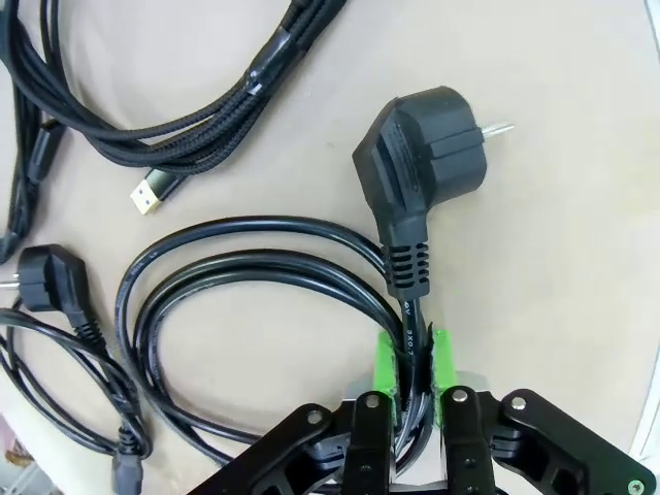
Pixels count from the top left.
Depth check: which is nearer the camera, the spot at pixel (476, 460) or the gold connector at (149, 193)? the spot at pixel (476, 460)
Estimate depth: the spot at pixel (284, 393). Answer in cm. 18.8 centimeters
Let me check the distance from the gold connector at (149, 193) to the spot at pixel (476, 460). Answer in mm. 158 millimeters
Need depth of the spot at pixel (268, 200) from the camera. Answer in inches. 6.0 inches
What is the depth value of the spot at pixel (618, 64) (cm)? 11.0 centimeters
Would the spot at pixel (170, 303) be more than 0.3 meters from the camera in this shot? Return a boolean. false
